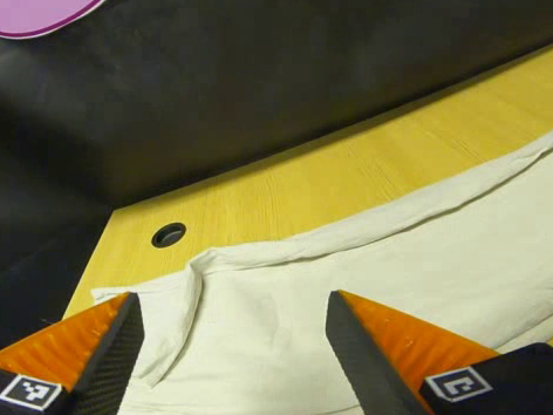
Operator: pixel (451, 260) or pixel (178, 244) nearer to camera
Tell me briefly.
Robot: Pixel (451, 260), by the look of it.
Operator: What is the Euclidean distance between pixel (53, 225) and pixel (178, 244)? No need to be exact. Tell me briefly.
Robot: My estimate is 24 cm.
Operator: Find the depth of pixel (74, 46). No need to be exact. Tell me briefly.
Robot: Maybe 36 cm.
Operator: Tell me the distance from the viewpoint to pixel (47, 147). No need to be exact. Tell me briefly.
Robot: It's roughly 44 cm from the lens.
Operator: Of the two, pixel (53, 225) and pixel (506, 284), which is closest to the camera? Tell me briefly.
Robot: The nearer one is pixel (506, 284).
